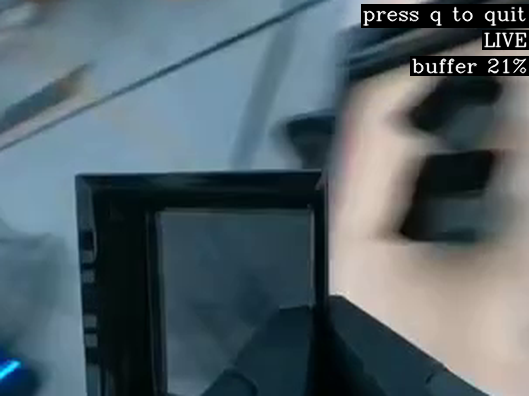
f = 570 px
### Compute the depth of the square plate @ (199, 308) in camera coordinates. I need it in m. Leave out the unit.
0.13

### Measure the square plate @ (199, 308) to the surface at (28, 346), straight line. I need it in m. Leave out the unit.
2.68

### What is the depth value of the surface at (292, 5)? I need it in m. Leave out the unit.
2.78

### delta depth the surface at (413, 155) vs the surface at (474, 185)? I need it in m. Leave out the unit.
0.09

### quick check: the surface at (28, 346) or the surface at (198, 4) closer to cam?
surface at (28, 346)

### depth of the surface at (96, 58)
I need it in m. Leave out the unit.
4.23

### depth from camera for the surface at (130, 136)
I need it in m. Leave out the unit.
3.10

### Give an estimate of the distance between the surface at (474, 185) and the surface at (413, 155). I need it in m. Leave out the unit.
0.09

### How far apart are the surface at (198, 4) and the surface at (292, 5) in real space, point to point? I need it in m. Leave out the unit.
1.02

